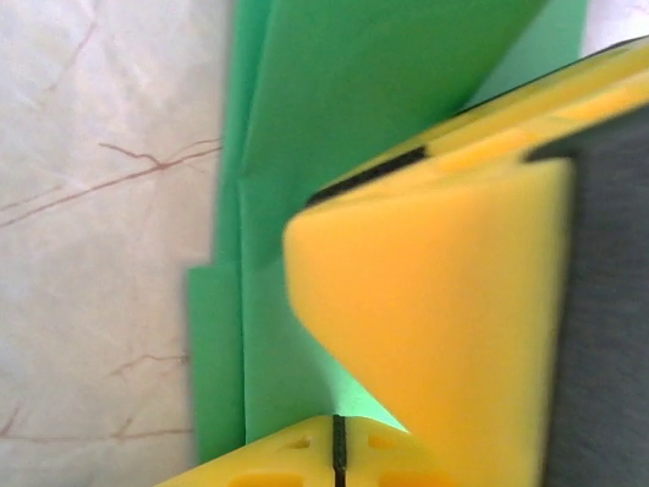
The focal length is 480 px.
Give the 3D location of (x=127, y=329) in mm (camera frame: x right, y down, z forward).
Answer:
(-28, 12, 67)

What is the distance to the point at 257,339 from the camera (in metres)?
0.079

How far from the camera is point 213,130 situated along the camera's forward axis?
0.225ft

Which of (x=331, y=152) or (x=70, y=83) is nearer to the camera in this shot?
(x=70, y=83)

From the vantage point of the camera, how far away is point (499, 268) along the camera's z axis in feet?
0.126

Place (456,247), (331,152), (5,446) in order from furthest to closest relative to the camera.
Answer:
(331,152) > (5,446) > (456,247)

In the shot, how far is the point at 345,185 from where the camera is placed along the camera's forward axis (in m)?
0.071

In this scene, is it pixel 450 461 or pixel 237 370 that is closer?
pixel 450 461

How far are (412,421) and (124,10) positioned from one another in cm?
5.9

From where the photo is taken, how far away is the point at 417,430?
5.1 centimetres

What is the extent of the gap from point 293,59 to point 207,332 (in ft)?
0.143

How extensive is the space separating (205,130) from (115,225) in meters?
0.018

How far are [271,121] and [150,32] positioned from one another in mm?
20

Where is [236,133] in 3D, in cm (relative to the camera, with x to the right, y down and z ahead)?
(-1.3, -1.6, 7.1)

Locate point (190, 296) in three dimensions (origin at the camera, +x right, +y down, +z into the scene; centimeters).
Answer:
(-2.0, 0.8, 7.2)

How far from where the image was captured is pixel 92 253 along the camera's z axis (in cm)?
6.2

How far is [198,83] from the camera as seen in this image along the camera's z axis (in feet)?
0.217

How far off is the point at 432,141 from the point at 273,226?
0.028 meters

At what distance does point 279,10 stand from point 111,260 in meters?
0.042

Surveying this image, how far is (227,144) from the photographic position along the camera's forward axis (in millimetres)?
70

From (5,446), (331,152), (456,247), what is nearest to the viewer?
(456,247)

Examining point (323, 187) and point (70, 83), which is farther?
point (323, 187)

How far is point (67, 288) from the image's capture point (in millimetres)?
62
